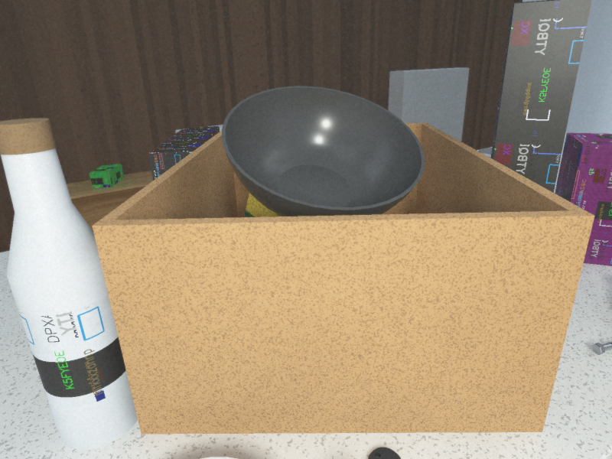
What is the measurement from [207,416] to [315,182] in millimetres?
241

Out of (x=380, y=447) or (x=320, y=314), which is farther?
(x=380, y=447)

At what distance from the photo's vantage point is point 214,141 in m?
0.526

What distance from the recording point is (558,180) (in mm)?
604

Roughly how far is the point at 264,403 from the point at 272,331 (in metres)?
0.063

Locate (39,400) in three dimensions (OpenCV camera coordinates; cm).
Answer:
(-22.5, 14.4, 35.4)

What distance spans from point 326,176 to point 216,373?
0.234 metres

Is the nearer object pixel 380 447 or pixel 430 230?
pixel 430 230

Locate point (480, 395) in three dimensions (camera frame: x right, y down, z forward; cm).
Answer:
(12.4, 11.8, 29.8)

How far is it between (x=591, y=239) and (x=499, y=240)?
38.3cm

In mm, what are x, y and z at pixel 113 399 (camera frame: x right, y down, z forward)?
(-140, 124, 305)

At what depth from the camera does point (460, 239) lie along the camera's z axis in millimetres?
253

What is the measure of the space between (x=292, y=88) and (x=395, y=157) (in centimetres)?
13.0

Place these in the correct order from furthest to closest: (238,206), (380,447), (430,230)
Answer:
(238,206) > (380,447) > (430,230)

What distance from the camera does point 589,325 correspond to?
428 mm

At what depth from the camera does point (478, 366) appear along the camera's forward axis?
28.8 cm

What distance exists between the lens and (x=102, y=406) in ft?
0.984

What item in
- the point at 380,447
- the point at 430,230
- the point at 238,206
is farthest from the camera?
the point at 238,206

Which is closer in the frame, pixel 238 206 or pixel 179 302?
pixel 179 302

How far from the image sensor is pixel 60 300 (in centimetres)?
26.3

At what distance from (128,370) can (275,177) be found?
0.224 metres

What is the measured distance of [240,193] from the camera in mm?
654

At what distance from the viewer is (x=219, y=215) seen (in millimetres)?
542
